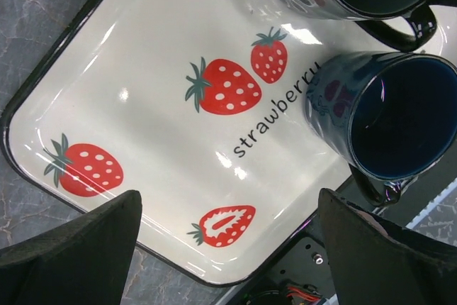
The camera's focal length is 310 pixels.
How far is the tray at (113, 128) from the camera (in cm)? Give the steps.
Physical span ~ 27.4 cm
Opposite edges: (67, 29), (337, 187)
Apparent span = sqrt((337 - 67)**2 + (187 - 29)**2) = 313 px
Distance from the camera = focal length * physical span / apparent span = 310 * 27.4 / 313 = 27.1 cm
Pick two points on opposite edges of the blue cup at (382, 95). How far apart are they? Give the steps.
Physical span ~ 10.2 cm
Opposite edges: (351, 53), (434, 163)
Apparent span = sqrt((434 - 351)**2 + (163 - 53)**2) = 138 px
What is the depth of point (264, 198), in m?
0.304
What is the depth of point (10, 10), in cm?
21.2
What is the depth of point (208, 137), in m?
0.271
